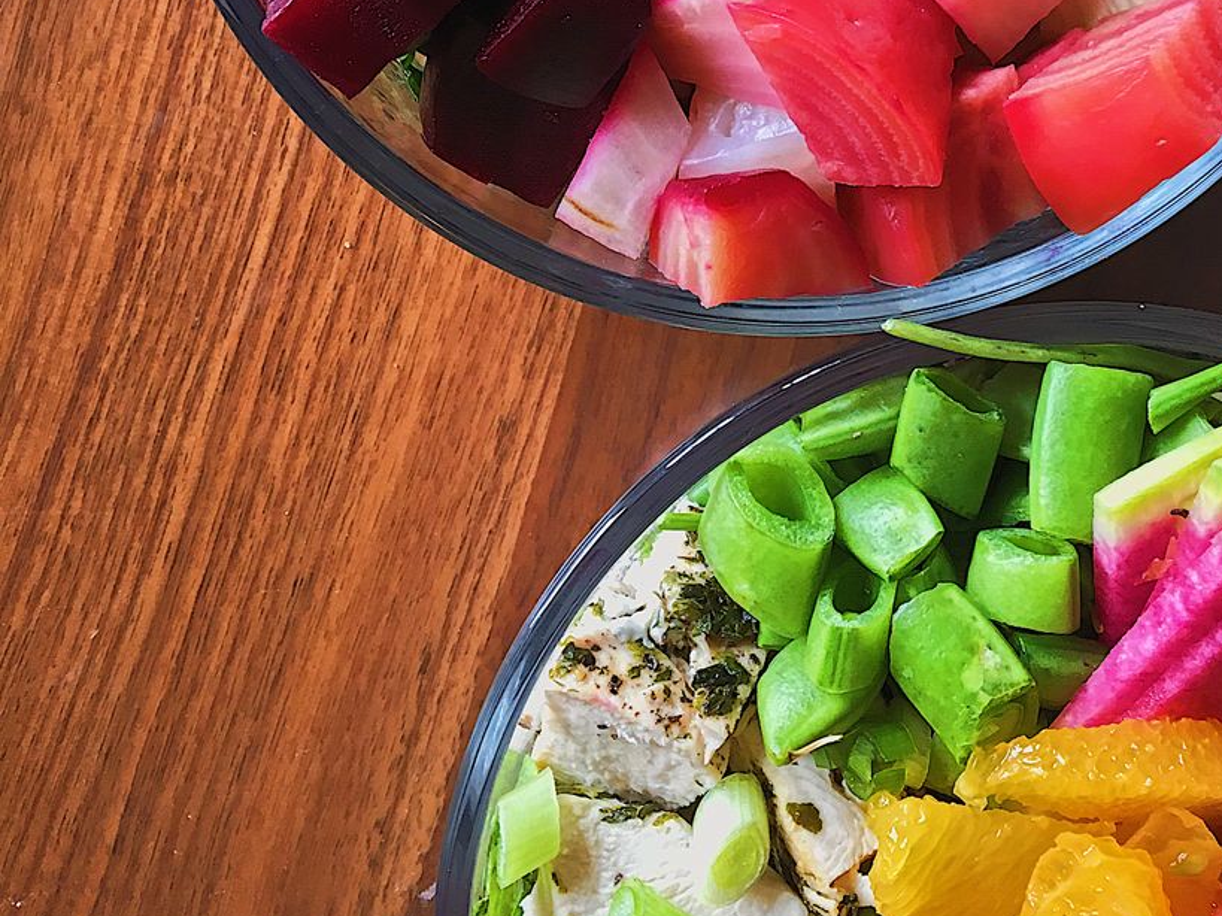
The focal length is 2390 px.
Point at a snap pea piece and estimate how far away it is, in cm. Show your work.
Pixel: (1082, 443)
Endpoints: (1052, 534), (1109, 367)
Size in the image = sqrt((1109 - 1052)^2 + (534 - 367)^2) = 176 px
Real size: about 2.6 cm
Depth = focal length * real size / size in the image = 2390 * 2.6 / 176 = 35.3 cm
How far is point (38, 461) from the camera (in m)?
0.406
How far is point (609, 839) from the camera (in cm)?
37.3
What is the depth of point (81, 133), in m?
0.401
